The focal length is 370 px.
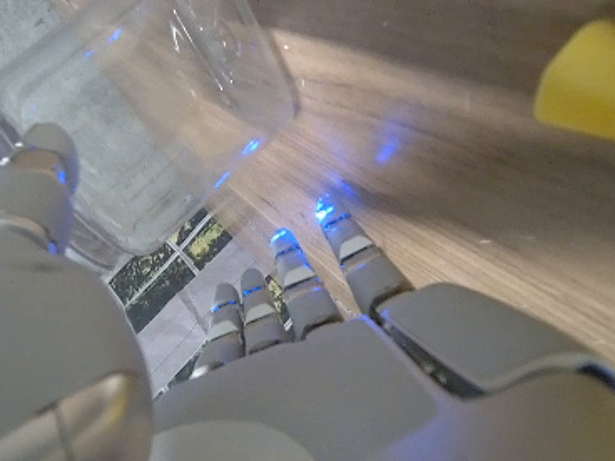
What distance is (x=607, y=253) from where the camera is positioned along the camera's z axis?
0.368 ft

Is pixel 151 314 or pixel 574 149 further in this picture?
pixel 151 314

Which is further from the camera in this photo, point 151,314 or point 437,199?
point 151,314

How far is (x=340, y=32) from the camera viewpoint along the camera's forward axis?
0.427 ft

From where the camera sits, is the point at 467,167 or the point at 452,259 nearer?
the point at 467,167

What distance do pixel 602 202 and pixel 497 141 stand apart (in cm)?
2.8

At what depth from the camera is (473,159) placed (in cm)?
12.6

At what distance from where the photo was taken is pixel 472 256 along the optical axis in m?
0.16

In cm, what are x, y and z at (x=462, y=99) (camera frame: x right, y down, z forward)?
(4.1, -3.3, 11.3)

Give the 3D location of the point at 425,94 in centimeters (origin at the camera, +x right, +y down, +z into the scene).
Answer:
(3.4, -3.7, 12.2)

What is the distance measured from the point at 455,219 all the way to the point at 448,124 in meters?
0.04

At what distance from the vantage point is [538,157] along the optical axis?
0.356ft

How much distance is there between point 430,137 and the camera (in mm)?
133

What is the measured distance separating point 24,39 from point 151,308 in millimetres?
533

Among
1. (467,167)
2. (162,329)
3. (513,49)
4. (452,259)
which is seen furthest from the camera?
(162,329)

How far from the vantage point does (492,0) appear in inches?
3.58

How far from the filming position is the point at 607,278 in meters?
0.12

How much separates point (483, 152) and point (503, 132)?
0.40 inches

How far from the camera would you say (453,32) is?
10.2cm

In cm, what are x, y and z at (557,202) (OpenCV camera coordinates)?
(6.6, -0.6, 11.3)

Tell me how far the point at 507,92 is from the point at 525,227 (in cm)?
4.4

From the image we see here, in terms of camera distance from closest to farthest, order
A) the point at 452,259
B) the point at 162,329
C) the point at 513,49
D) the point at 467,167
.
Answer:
1. the point at 513,49
2. the point at 467,167
3. the point at 452,259
4. the point at 162,329

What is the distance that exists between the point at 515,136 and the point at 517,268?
2.16 inches
